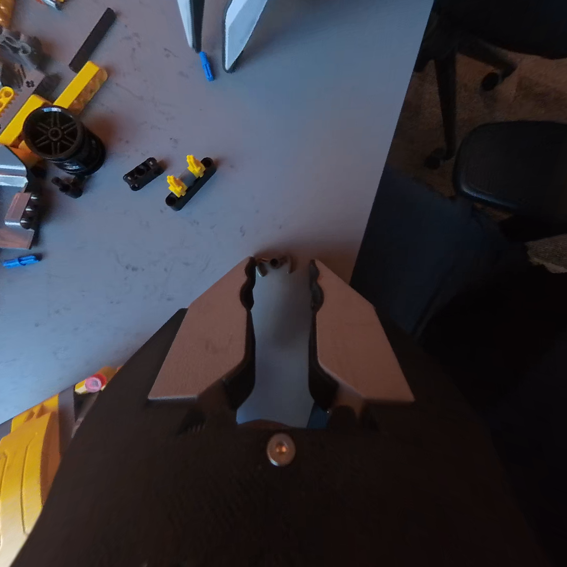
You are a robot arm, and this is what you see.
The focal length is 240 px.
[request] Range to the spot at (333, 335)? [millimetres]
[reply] The camera is 82 mm from the spot at (333, 335).
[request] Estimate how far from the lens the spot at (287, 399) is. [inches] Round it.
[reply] It's roughly 6 in from the lens.
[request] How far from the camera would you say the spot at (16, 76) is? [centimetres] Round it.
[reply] I'd say 15 cm.
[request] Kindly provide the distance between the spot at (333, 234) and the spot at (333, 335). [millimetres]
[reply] ~94 mm
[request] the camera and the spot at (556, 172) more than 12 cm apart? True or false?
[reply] true
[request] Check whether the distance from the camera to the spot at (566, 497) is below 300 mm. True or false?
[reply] true
